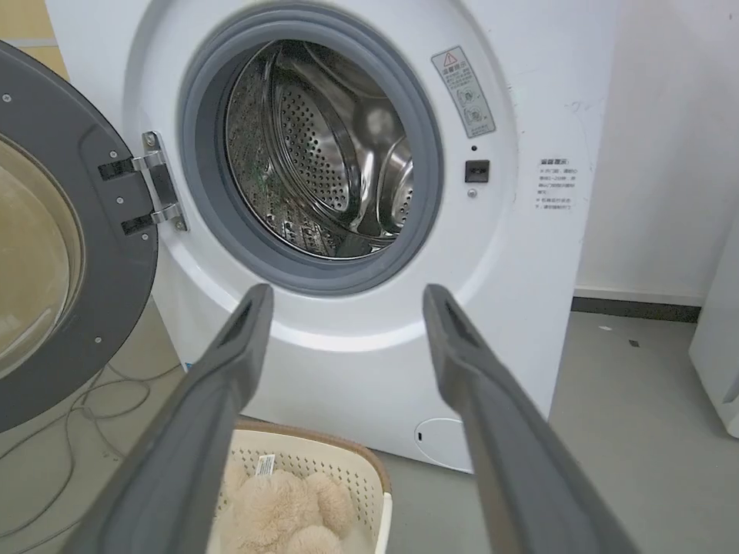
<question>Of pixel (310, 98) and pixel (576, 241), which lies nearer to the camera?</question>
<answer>pixel (576, 241)</answer>
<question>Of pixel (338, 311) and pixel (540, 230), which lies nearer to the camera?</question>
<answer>pixel (540, 230)</answer>
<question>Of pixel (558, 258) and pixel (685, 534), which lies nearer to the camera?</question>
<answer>pixel (558, 258)</answer>
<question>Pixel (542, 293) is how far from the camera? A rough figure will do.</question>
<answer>40 centimetres</answer>
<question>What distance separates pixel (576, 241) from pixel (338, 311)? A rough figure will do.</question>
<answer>29 centimetres</answer>
